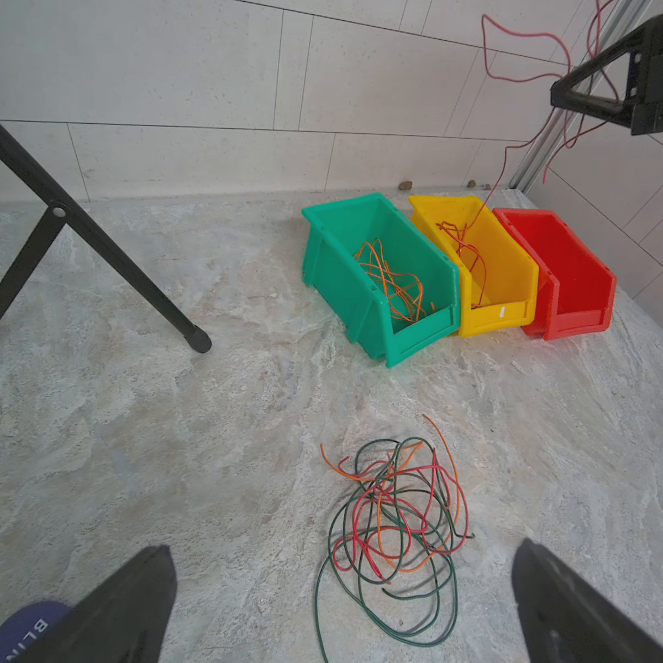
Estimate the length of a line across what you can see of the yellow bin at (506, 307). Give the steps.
True span ~ 18.2 cm
Opposite edges: (455, 197), (509, 327)
Span in pixels = sqrt((509 - 455)**2 + (327 - 197)**2) = 141 px
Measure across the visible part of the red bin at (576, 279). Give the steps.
True span ~ 18.5 cm
Opposite edges: (546, 210), (577, 334)
Span in pixels = sqrt((577 - 546)**2 + (334 - 210)**2) = 128 px
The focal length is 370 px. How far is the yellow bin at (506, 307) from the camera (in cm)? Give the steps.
Distance = focal length * true span / span in pixels = 370 * 18.2 / 141 = 47.8 cm
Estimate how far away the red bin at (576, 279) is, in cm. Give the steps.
Distance = focal length * true span / span in pixels = 370 * 18.5 / 128 = 53.5 cm
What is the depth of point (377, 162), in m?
0.612
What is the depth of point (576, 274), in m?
0.518
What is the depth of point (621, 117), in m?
0.310
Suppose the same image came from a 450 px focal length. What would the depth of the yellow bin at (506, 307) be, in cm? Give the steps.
Distance = focal length * true span / span in pixels = 450 * 18.2 / 141 = 58.1 cm
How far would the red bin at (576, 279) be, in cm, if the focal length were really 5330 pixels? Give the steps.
Distance = focal length * true span / span in pixels = 5330 * 18.5 / 128 = 770.4 cm
